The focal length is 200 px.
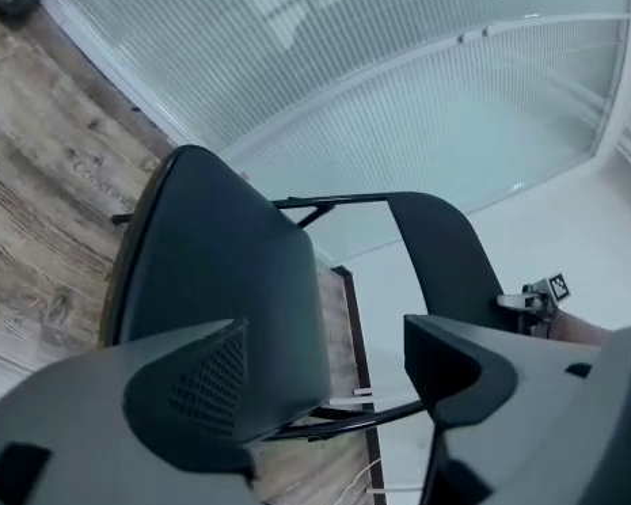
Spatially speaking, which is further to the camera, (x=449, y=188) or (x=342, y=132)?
(x=449, y=188)

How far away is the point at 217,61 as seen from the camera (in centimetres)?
44.1

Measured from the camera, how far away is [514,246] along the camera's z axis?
3.297ft

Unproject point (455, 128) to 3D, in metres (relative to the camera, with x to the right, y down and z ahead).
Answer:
(0.599, -0.517, 0.658)

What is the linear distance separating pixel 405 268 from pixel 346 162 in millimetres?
1033

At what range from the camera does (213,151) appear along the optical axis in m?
0.727

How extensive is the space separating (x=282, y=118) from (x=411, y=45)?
50.5 centimetres

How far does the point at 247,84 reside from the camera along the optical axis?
52.1 centimetres

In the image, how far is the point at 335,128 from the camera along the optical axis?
0.680m

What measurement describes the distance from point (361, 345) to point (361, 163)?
55.86 inches

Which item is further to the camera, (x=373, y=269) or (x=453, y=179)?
(x=373, y=269)

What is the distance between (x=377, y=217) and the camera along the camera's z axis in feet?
3.793

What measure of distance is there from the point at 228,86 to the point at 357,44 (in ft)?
1.440

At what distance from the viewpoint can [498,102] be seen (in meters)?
0.525

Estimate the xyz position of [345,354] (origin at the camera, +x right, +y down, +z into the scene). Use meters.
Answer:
(0.222, 0.805, 1.538)

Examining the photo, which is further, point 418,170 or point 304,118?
point 418,170

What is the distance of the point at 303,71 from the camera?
1.626 ft
